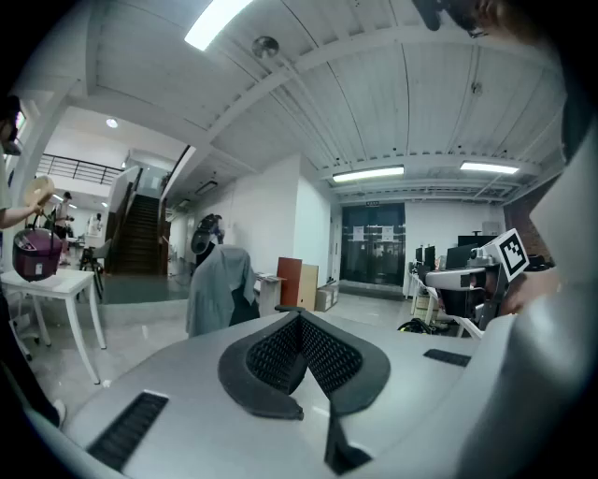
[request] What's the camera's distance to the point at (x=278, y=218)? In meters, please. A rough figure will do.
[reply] Approximately 2.4 m
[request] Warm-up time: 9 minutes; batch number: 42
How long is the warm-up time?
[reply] 9 minutes
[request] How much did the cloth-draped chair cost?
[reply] Can't tell from the photo
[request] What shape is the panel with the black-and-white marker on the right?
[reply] Square
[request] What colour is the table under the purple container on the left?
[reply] White
